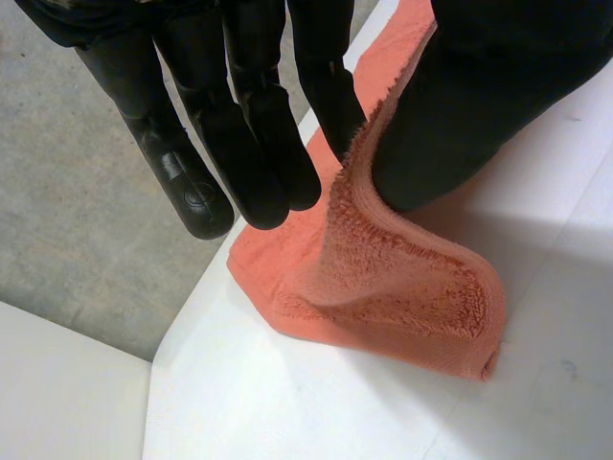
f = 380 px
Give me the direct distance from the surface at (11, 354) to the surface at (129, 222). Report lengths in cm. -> approx 22.9cm
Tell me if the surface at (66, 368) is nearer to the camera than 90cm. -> Yep
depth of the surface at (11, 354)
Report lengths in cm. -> The depth is 45.1cm.
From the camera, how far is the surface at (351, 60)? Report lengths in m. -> Roughly 0.605m from the viewpoint.
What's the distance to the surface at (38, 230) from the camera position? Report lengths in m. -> Estimated at 0.553m.
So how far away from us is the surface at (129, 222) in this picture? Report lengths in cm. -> 59.2cm, roughly.
